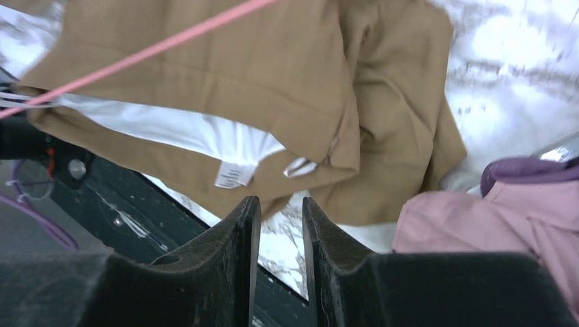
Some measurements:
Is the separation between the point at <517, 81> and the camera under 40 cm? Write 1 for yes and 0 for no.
1

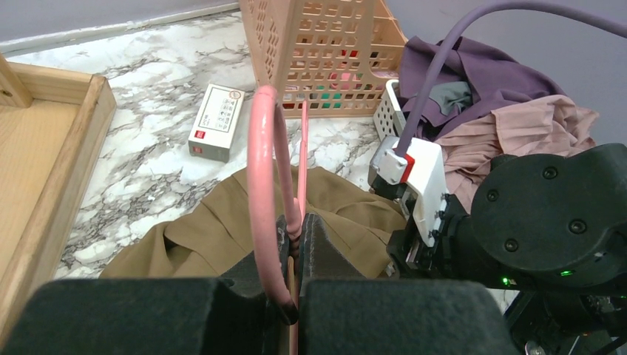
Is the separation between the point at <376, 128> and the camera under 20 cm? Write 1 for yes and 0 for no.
0

